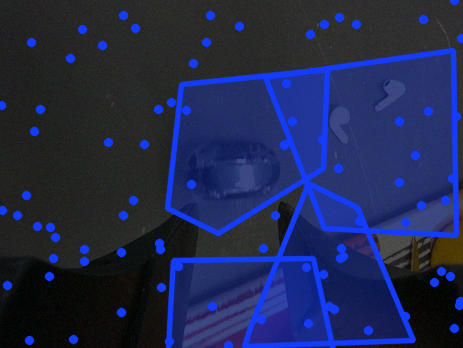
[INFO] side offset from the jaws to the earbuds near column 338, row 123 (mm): right 86
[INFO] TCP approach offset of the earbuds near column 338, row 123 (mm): 105
